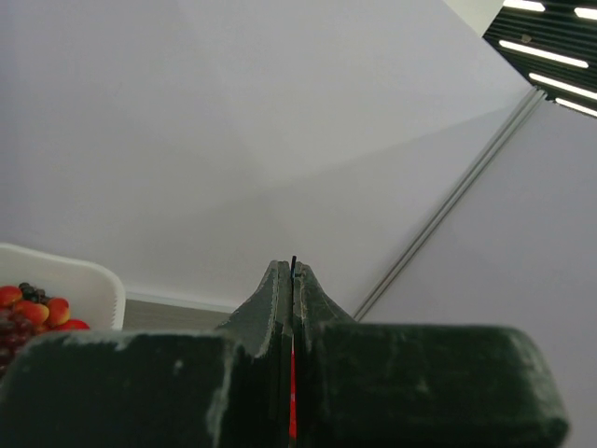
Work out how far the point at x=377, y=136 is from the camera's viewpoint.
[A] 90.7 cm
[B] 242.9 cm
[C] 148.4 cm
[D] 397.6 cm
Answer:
A
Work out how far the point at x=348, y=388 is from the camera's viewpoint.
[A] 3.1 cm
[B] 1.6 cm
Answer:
A
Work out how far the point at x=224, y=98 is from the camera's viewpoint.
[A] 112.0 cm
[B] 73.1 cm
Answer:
B
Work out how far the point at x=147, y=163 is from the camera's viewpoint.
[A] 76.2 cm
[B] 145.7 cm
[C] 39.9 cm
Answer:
A
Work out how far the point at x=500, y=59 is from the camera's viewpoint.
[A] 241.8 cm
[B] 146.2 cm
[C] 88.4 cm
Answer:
C
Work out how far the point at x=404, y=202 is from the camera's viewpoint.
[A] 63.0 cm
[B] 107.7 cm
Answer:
B
